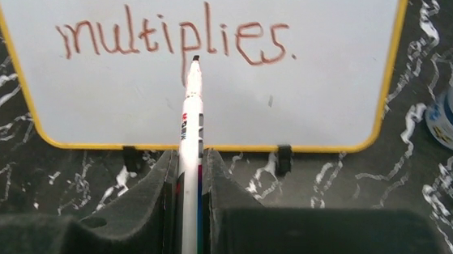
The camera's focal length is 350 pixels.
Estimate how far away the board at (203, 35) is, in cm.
30.8
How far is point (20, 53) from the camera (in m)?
0.332
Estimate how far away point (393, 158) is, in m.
0.369
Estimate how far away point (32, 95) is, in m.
0.354
